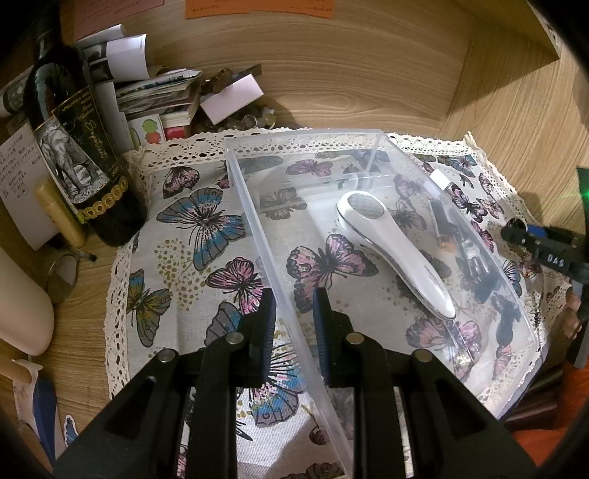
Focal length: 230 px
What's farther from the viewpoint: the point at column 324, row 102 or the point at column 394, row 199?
The point at column 324, row 102 is further.

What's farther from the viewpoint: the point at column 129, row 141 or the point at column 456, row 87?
The point at column 456, row 87 is further.

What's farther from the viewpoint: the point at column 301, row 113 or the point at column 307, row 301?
The point at column 301, row 113 is further.

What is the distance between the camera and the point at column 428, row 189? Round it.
Around 18 centimetres.

